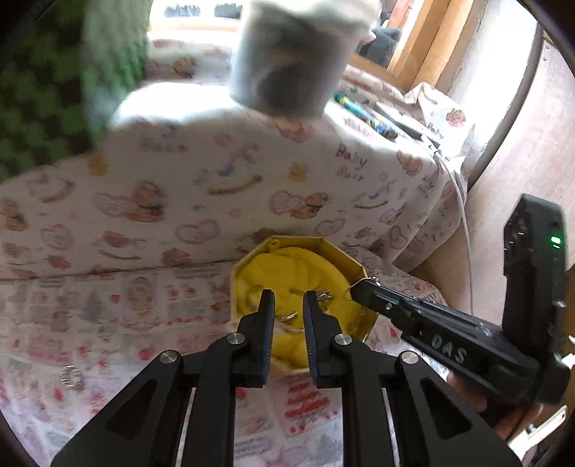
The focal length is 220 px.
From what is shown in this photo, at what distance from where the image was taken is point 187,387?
6.4cm

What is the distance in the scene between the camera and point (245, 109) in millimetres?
117

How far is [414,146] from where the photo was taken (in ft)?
0.599

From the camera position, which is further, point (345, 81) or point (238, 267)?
point (345, 81)

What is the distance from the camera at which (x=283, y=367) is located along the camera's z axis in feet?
0.428

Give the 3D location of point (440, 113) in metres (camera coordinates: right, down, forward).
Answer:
(0.223, -0.183, 0.221)

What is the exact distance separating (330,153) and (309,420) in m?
0.209

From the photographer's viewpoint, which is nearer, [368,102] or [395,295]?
[395,295]

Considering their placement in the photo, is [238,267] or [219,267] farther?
[219,267]

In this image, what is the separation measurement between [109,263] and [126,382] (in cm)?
10.8

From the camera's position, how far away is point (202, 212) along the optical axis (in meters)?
0.154

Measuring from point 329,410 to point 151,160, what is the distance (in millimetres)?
227

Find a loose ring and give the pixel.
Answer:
[72,377]

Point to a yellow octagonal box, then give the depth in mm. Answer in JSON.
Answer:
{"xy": [313, 240], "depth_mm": 211}

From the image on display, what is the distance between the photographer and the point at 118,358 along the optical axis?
0.124m

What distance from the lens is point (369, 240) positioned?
0.289 meters

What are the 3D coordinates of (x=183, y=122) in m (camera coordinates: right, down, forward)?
(-0.056, -0.064, 0.098)

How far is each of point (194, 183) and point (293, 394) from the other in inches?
7.03

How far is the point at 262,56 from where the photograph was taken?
3.86 inches
